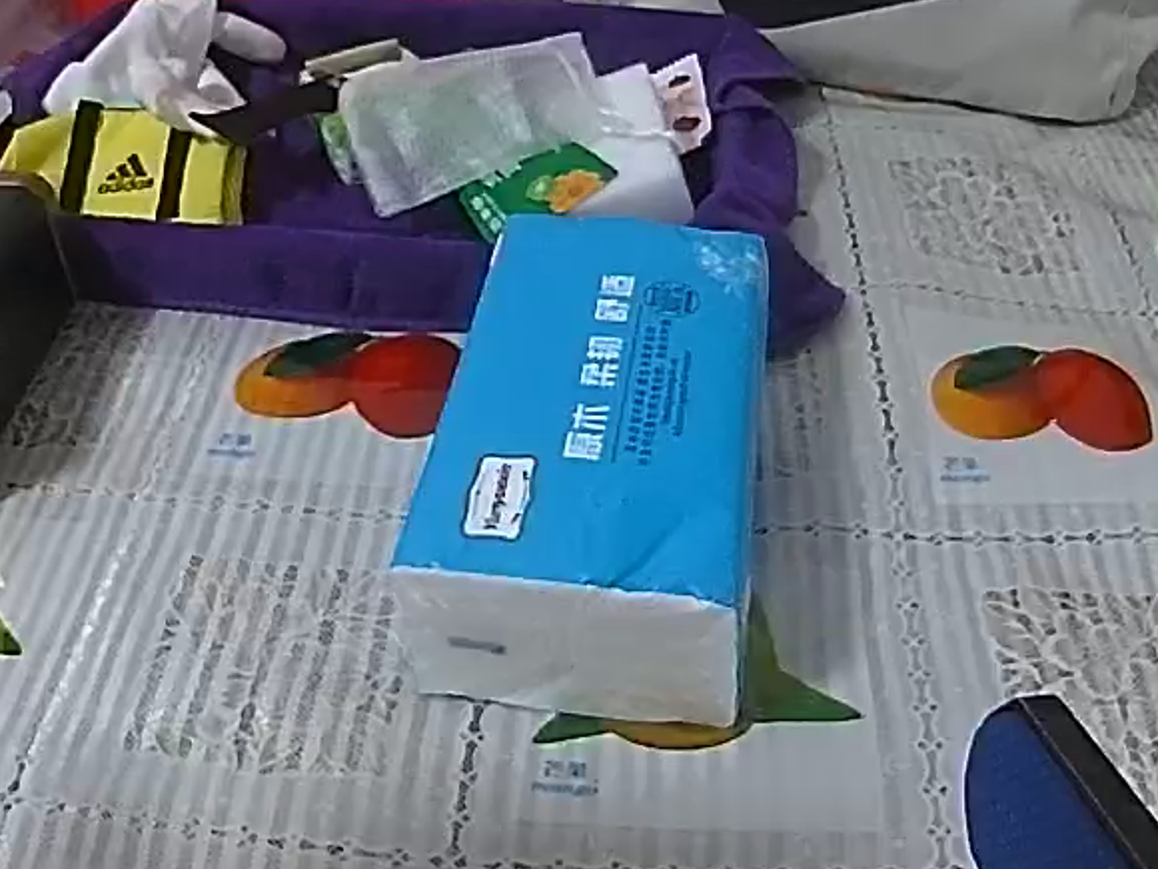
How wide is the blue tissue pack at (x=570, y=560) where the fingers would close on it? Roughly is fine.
86 mm

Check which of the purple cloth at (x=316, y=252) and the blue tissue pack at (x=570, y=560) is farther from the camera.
the purple cloth

